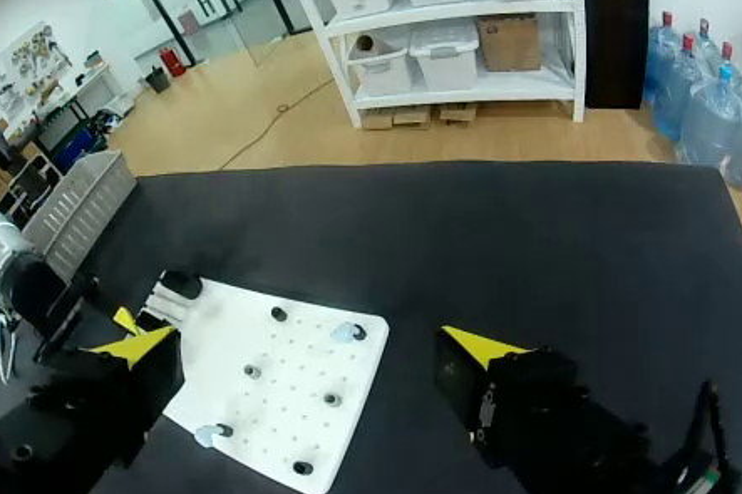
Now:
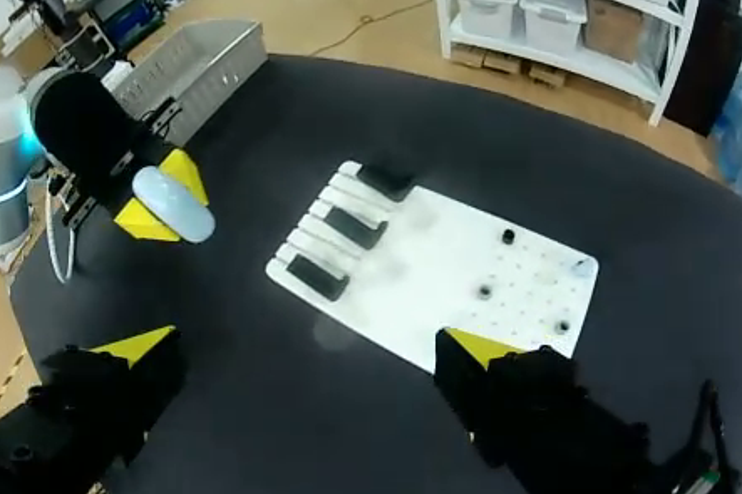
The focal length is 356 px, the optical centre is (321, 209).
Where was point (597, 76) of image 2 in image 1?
[507, 95]
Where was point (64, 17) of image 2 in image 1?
[8, 153]
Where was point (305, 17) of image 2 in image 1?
[228, 119]
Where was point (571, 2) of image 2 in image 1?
[460, 32]
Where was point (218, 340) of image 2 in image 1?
hidden
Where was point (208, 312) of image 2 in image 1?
hidden
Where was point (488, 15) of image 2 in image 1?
[384, 74]
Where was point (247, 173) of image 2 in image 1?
[108, 291]
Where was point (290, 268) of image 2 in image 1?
hidden
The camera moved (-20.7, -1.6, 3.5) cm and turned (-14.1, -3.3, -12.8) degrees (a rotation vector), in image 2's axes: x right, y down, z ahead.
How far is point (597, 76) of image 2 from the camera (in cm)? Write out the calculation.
Same point in image 1: (507, 95)
Lens distortion: too large to triangulate
Depth ~ 114.0 cm
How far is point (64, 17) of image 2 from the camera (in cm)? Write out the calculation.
Same point in image 1: (8, 153)
Lens distortion: too large to triangulate
Depth ~ 147.5 cm
